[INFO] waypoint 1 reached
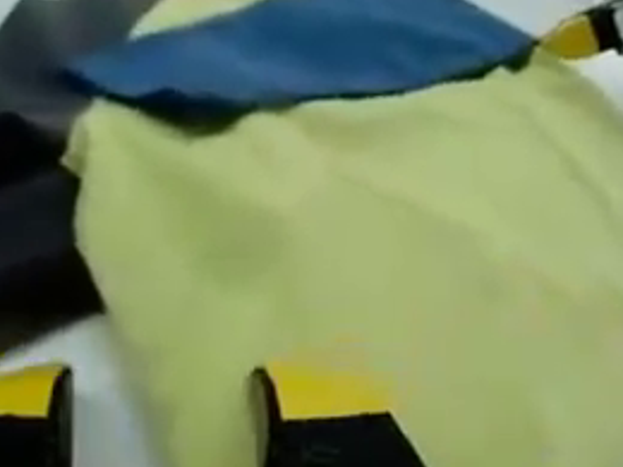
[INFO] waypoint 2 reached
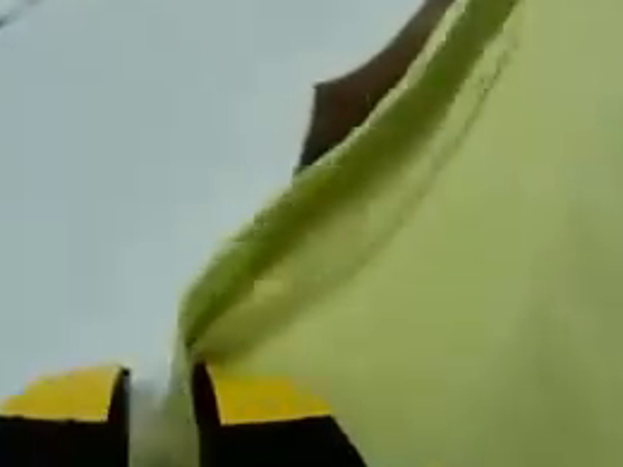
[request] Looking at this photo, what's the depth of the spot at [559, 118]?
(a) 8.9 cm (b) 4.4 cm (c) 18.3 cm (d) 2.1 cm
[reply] (c) 18.3 cm
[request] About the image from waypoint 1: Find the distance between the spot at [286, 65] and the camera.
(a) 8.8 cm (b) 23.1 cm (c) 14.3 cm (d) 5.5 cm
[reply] (b) 23.1 cm
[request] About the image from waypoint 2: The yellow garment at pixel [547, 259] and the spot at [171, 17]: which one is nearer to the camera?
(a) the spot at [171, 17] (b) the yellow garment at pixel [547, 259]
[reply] (b) the yellow garment at pixel [547, 259]
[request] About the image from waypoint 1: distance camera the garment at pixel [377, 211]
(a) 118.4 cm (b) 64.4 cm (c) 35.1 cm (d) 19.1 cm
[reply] (d) 19.1 cm
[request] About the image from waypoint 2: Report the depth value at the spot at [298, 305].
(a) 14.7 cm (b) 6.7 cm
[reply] (a) 14.7 cm
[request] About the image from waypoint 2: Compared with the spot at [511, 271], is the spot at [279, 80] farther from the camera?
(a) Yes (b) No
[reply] (a) Yes
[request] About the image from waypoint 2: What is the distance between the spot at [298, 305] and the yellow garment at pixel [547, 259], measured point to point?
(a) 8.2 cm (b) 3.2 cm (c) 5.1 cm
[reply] (a) 8.2 cm
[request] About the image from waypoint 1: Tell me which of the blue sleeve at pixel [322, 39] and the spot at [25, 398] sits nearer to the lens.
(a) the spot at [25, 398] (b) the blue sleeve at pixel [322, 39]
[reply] (a) the spot at [25, 398]
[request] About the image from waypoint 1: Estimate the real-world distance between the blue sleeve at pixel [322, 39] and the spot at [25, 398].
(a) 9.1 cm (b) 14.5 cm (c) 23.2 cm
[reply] (c) 23.2 cm
